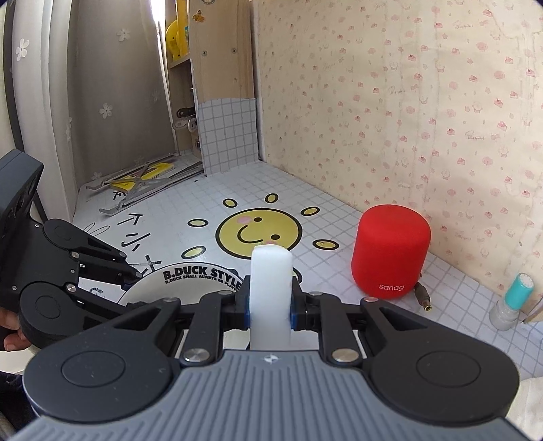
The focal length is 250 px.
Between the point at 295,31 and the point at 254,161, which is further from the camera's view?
the point at 254,161

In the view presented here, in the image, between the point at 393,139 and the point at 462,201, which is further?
the point at 393,139

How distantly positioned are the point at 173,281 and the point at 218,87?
404mm

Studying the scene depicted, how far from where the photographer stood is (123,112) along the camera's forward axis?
0.510 m

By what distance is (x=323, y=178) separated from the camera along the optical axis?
44.1 cm

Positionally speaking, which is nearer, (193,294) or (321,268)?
(193,294)

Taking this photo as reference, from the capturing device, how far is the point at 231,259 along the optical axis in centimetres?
31.1

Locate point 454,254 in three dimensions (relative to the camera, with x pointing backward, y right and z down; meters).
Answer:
(-0.268, 0.239, 0.044)

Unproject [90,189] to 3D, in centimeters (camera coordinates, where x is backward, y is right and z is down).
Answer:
(-51.8, -45.9, -8.0)

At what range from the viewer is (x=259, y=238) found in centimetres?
34.3

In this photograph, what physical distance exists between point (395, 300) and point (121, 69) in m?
0.691

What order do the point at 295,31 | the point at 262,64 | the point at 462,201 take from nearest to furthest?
the point at 462,201, the point at 295,31, the point at 262,64

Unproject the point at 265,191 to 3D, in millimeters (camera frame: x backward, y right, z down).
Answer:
(-456, -12, -53)

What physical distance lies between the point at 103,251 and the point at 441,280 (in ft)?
1.202

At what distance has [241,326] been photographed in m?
0.093

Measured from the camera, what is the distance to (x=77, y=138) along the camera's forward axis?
1.531 feet

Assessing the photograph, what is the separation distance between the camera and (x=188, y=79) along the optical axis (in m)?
0.578

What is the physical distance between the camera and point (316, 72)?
342 mm

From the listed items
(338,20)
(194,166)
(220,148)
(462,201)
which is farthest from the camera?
(194,166)

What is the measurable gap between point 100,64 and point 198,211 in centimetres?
44.0

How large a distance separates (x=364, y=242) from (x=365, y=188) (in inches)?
6.45

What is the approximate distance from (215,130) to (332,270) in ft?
1.211

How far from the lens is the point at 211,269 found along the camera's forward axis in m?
0.203
